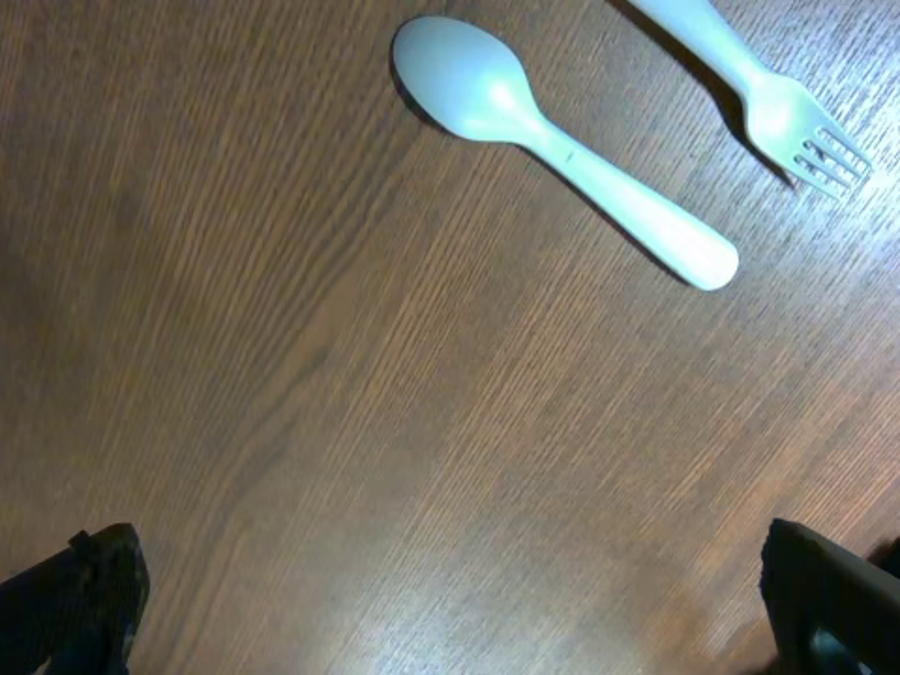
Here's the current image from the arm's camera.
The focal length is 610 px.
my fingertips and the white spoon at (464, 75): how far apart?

Something like 16.9 centimeters.

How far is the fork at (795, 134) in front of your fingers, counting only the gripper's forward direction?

The fork at (795, 134) is 16.7 centimeters ahead.

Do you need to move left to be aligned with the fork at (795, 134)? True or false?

false

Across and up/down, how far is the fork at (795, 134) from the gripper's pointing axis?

Move 13.3 centimeters to the right and 4.6 centimeters up.

